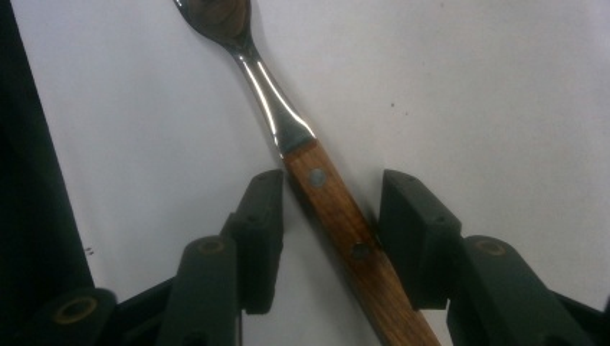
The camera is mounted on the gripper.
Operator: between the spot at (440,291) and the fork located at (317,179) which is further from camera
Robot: the fork located at (317,179)
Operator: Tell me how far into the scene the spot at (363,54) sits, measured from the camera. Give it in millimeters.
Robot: roughly 107 mm
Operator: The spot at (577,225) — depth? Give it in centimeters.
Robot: roughly 11.0 cm
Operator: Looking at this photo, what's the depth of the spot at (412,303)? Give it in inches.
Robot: roughly 2.9 in
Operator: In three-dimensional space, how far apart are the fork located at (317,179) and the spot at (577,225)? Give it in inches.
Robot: roughly 3.8 in
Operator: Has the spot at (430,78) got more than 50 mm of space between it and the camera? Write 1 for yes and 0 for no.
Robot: 1
